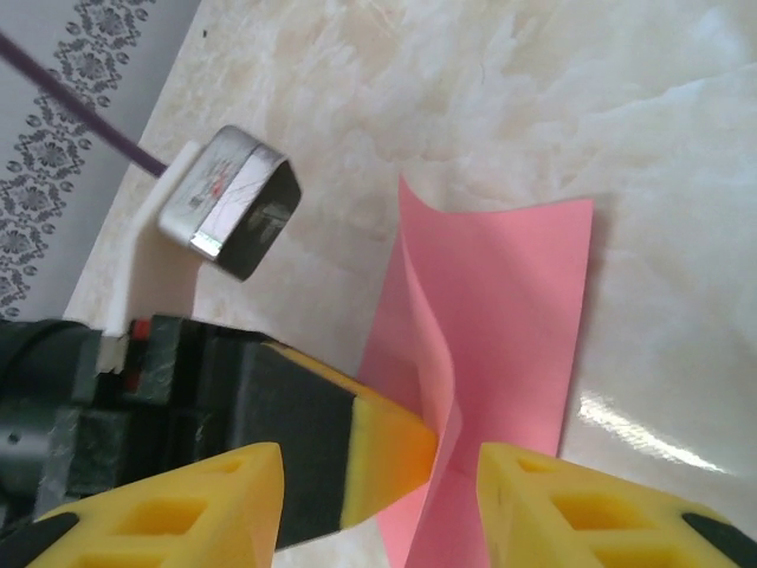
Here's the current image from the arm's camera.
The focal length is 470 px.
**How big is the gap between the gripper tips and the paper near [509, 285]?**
3.9 in

